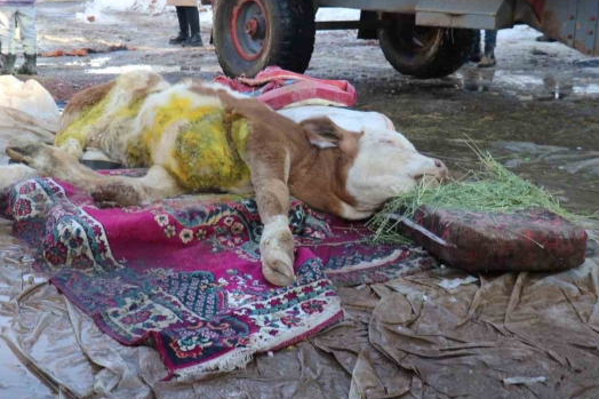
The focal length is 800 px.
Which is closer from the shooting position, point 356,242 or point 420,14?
point 356,242

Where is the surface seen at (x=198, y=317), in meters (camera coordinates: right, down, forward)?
(-0.37, 0.43, 2.95)

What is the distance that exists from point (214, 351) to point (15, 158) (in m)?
1.96

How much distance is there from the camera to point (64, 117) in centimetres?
492

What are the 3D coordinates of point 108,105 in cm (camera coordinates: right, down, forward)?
(-115, -56, 476)

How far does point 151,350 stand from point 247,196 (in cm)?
140

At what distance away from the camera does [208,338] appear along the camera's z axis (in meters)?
2.75

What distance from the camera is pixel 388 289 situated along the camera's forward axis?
11.0 ft

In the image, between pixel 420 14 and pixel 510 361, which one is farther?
pixel 420 14

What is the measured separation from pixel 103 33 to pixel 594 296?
1315 cm

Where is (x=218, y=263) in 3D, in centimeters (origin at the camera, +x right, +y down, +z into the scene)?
(-34, 27, 342)

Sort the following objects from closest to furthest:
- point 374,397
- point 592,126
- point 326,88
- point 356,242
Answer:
point 374,397 → point 356,242 → point 326,88 → point 592,126

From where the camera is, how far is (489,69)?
411 inches

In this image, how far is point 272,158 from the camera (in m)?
3.83

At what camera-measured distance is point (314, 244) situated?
3772mm

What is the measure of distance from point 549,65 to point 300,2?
4.49 meters

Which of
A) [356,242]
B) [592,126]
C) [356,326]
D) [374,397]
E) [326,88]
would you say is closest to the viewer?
[374,397]

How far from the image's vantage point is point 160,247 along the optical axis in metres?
3.53

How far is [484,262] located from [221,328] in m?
1.26

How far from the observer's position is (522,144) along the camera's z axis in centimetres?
589

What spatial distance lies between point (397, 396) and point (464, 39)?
691cm

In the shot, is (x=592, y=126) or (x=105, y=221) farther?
(x=592, y=126)

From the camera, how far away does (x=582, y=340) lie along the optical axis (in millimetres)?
2950
